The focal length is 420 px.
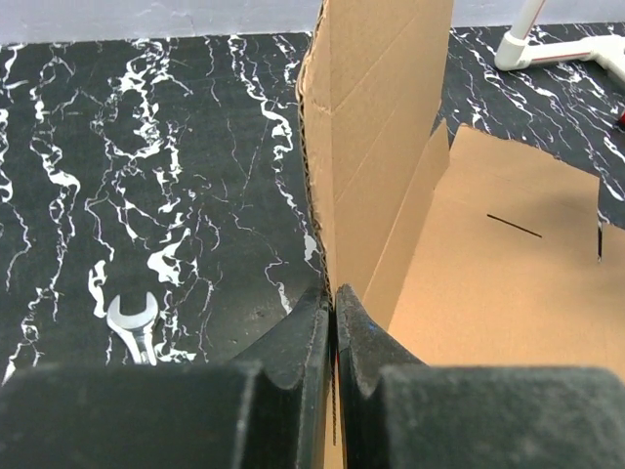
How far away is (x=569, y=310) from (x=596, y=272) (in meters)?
0.063

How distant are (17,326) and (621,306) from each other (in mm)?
513

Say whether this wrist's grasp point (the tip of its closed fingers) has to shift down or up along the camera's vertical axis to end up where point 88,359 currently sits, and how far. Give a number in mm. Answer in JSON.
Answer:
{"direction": "down", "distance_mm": 71}

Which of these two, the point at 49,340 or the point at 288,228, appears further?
the point at 288,228

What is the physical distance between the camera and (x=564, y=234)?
0.420 meters

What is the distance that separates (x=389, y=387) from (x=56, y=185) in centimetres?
44.7

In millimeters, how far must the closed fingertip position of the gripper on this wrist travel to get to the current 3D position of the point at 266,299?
213

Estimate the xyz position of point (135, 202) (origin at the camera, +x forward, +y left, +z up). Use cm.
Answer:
(40.0, 16.3, 2.9)

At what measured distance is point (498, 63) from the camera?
1.943 ft

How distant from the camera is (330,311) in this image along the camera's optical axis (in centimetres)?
11.2

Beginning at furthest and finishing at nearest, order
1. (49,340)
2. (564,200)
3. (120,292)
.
(564,200)
(120,292)
(49,340)

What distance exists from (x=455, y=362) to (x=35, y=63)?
553 mm

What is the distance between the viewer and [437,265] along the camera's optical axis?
37.9cm

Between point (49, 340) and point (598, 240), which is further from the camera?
point (598, 240)

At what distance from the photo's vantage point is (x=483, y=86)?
22.47 inches

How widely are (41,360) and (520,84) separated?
2.091 ft

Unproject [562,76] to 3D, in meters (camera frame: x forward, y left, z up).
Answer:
(0.609, -0.376, 0.238)

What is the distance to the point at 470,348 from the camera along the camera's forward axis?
33.6 cm

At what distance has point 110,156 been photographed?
1.414ft

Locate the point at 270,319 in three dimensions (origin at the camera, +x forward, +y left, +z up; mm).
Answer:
(344, 34, -68)

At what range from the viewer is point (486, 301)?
363 mm

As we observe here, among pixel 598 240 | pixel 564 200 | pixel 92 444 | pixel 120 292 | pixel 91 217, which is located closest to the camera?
pixel 92 444

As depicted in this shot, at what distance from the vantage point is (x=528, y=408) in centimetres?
3.0

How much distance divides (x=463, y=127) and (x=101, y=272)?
0.422m

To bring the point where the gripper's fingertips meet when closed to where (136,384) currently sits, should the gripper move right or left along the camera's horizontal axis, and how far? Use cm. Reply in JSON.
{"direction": "left", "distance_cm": 2.1}

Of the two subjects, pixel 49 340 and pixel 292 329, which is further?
pixel 49 340

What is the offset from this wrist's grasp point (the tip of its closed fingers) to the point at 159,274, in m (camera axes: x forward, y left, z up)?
(0.210, 0.134, -0.014)
